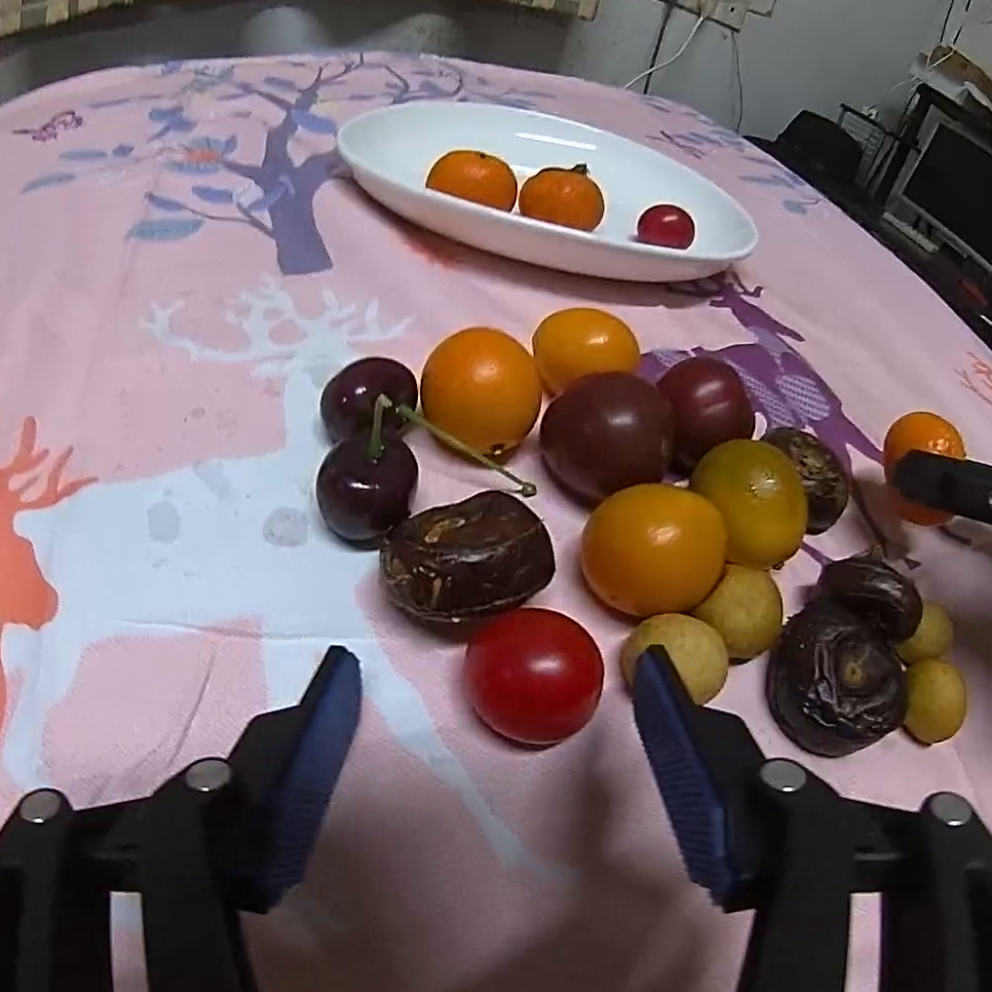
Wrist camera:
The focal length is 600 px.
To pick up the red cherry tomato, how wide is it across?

0.030 m.

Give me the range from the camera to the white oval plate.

0.324 m.

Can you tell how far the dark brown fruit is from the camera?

0.129 m.

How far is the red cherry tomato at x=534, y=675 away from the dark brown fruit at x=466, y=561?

0.029 m.

